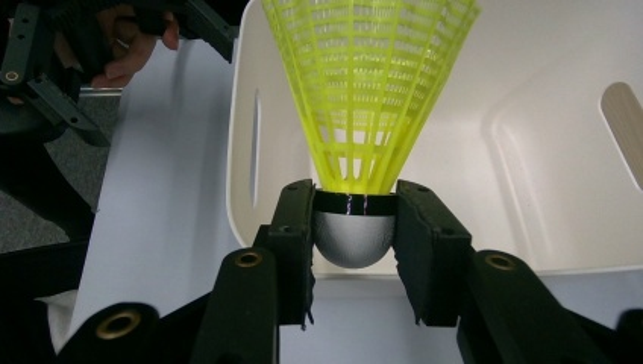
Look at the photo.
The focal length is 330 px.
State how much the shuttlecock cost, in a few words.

Can't tell from the photo.

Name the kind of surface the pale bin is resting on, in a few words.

A plain, light-coloured tabletop.

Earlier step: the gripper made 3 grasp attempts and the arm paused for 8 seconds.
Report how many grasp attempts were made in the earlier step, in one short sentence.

The gripper made 3 grasp attempts.

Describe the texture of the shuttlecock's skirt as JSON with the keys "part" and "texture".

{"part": "skirt", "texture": "open mesh with lengthwise ribs"}

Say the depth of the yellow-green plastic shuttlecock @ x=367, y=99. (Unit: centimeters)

7.7 cm

